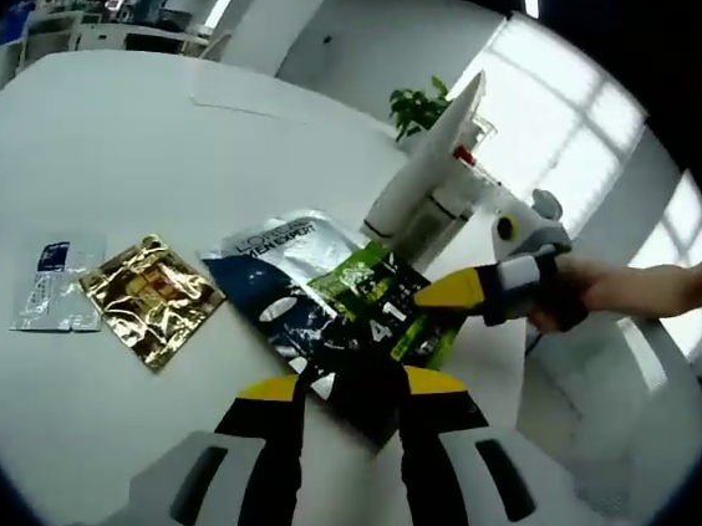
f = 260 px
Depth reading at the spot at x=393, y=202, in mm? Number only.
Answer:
201
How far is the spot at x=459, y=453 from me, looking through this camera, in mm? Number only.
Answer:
51
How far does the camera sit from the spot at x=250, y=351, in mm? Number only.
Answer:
123
